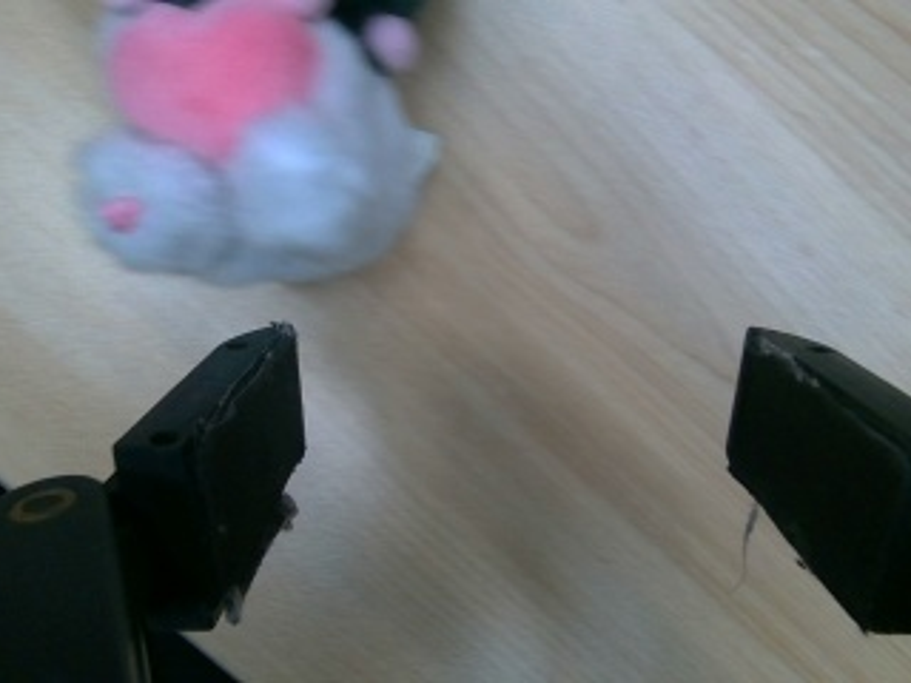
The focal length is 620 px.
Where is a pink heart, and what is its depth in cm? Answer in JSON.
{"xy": [212, 64], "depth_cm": 9.0}
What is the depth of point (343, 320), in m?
0.142
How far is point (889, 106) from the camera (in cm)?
13.9
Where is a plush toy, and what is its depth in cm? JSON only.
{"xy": [251, 186], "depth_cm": 9.1}
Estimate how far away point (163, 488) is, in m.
0.064
